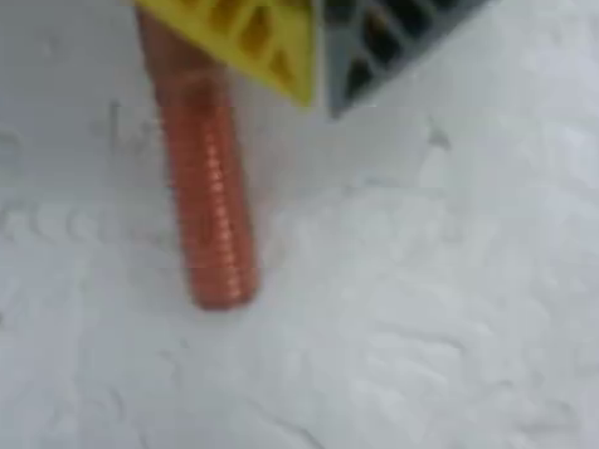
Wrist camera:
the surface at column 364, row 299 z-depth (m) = 0.14
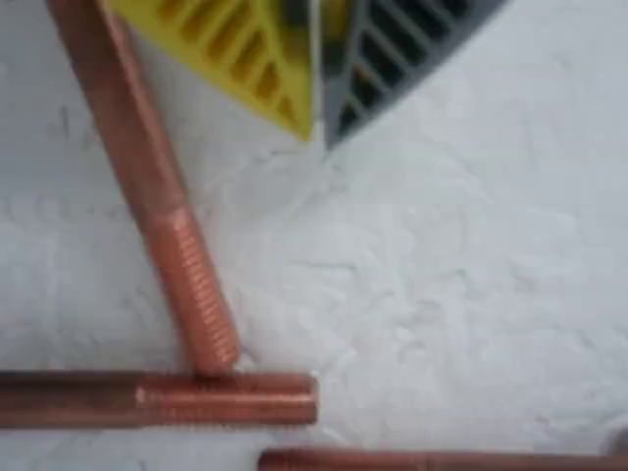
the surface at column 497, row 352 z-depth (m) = 0.14
